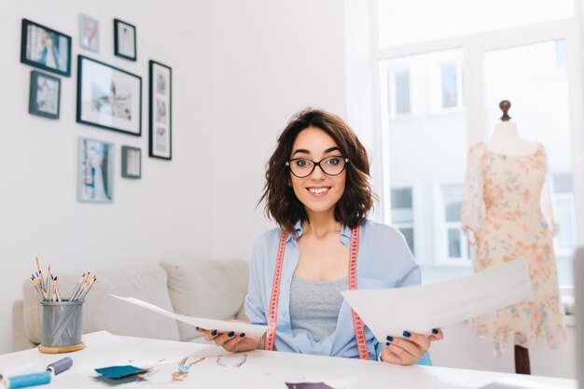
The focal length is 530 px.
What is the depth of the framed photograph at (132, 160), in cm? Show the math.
Opposite edges: (131, 146), (131, 178)
Real size: about 17.6 cm
Apparent size = 178 - 146 = 32 px
Distance from the camera = focal length * real size / apparent size = 530 * 17.6 / 32 = 291.5 cm
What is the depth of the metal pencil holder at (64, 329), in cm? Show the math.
Opposite edges: (62, 300), (62, 353)
Real size: about 12.2 cm
Apparent size = 353 - 300 = 53 px
Distance from the camera = focal length * real size / apparent size = 530 * 12.2 / 53 = 122.0 cm
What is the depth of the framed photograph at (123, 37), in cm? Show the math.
Opposite edges: (124, 21), (124, 59)
Real size: about 20.6 cm
Apparent size = 59 - 21 = 38 px
Distance from the camera = focal length * real size / apparent size = 530 * 20.6 / 38 = 287.3 cm
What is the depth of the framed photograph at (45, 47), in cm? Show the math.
Opposite edges: (22, 19), (69, 76)
Real size: about 33.7 cm
Apparent size = sqrt((69 - 22)^2 + (76 - 19)^2) = 74 px
Distance from the camera = focal length * real size / apparent size = 530 * 33.7 / 74 = 241.4 cm
